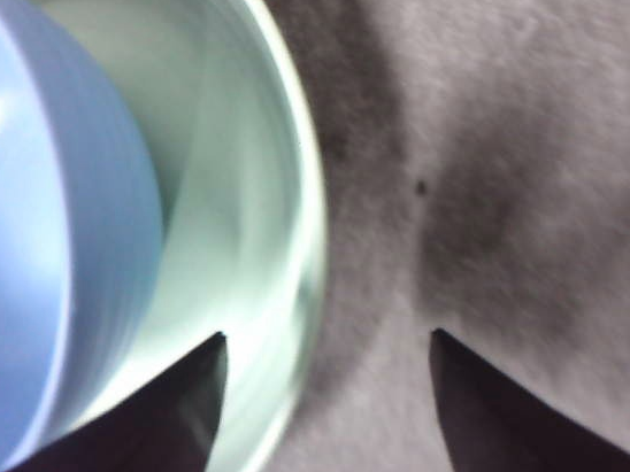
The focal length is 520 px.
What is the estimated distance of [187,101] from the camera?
0.513 feet

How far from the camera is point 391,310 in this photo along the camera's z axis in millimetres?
138

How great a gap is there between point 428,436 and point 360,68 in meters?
0.099

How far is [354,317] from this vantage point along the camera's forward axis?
0.142 meters

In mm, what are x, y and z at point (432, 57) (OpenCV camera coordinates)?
(29, -44, 127)

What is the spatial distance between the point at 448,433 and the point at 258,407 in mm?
53

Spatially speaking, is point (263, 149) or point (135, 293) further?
point (263, 149)

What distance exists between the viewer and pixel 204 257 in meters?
0.160

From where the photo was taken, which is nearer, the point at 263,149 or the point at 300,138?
the point at 300,138

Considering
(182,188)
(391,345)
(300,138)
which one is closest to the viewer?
(300,138)

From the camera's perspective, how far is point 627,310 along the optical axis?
116mm

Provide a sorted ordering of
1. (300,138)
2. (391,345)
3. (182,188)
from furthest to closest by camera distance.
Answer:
(182,188), (391,345), (300,138)

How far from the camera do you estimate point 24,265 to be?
0.567 ft

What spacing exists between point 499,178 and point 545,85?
0.076 ft

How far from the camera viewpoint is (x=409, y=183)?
0.132 meters

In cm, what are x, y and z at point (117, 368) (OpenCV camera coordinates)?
(-4.9, 3.3, 13.2)

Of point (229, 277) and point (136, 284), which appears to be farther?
point (229, 277)

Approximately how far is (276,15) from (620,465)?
0.128 m

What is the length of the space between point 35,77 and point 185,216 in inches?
2.72

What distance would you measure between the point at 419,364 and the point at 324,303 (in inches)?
1.18

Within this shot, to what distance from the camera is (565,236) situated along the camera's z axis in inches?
4.69

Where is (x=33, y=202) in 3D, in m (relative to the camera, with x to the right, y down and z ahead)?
(-0.091, -0.011, 0.171)

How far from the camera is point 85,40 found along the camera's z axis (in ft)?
0.554
